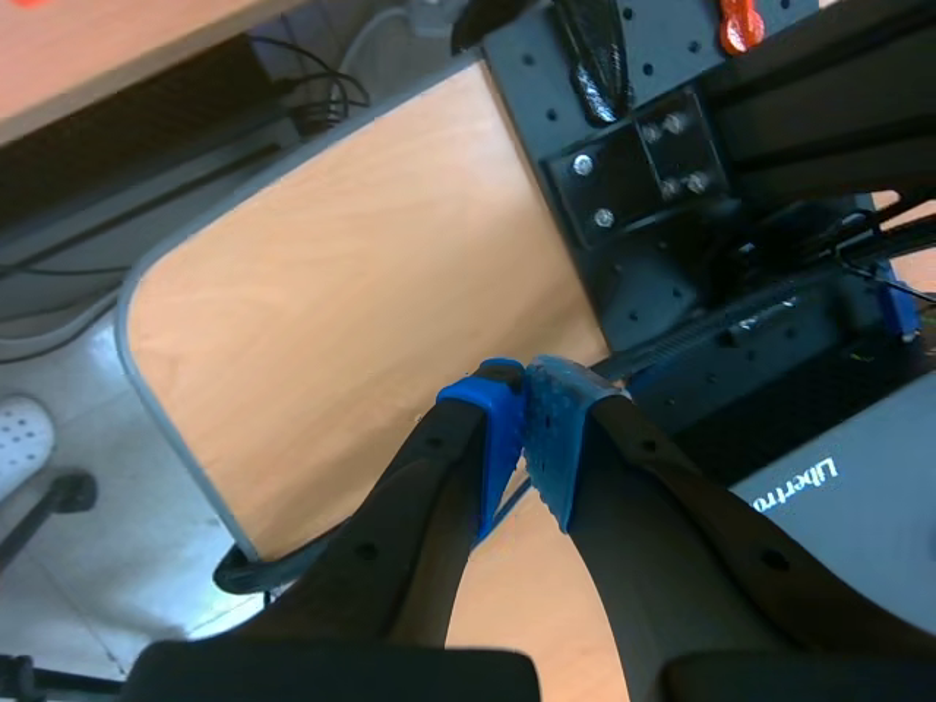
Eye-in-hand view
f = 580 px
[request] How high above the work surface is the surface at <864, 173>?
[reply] ~14.0 cm
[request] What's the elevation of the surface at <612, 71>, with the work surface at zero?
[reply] ~2.4 cm
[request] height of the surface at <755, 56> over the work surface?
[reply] ~10.6 cm
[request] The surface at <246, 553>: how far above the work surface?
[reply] ~0.0 cm
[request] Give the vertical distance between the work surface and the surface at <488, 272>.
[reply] ~0.0 cm
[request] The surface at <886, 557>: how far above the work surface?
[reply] ~8.2 cm
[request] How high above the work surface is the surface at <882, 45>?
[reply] ~15.7 cm
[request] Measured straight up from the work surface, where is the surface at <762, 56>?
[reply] ~10.9 cm
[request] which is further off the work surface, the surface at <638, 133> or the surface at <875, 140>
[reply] the surface at <875, 140>
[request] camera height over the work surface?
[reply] ~32.0 cm
